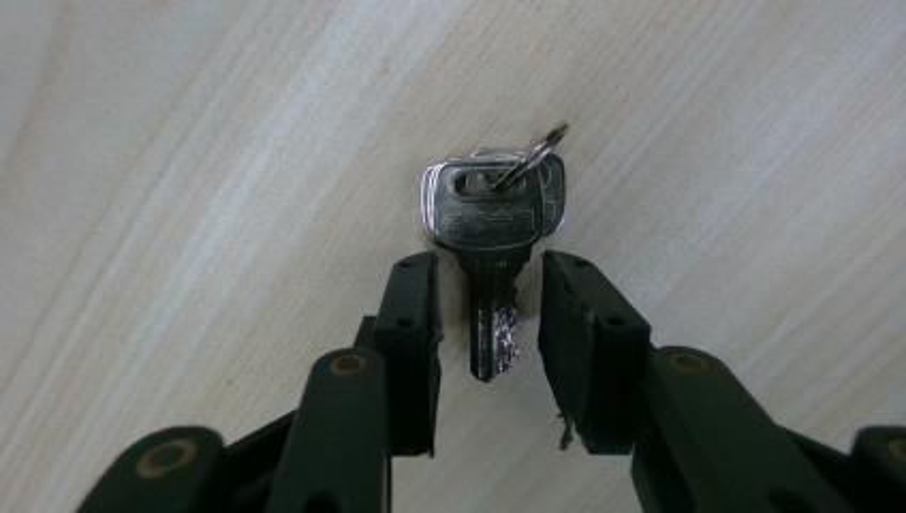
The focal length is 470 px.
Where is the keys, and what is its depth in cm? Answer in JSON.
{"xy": [494, 219], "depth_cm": 10.6}
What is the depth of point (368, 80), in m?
0.104
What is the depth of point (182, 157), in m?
0.107
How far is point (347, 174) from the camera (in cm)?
10.9
